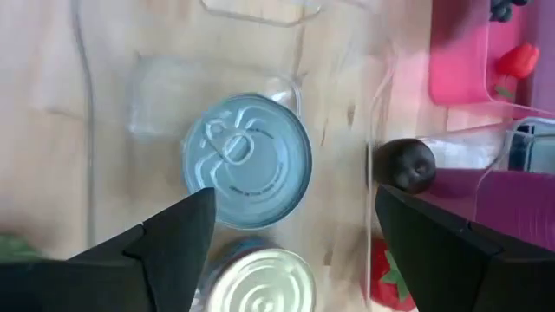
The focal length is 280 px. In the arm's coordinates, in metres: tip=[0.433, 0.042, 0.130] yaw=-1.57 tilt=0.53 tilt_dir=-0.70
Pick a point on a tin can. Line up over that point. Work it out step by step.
Tin can: pixel (247, 152)
Going straight down, the gripper lands at: (252, 187)
Offset right in the image ≈ -0.003 m
Offset up in the image ≈ 0.022 m
Image right, in the arm's axes = (cos(yaw), sin(yaw)) = (cos(-1.57), sin(-1.57)) = (0.001, -1.000)
Image up, in the arm's axes = (-sin(yaw), cos(yaw)) = (1.000, 0.001)
Move = offset right · image right + offset up · image up = -0.003 · (0.001, -1.000) + 0.022 · (1.000, 0.001) = (0.022, 0.003) m
Goal = tip + move = (0.433, 0.042) + (0.022, 0.003) = (0.455, 0.045) m
Length of the move = √(0.022² + 0.003²) = 0.022 m
Already lined up (within 0.02 m)? 0.022 ≥ 0.02, so no
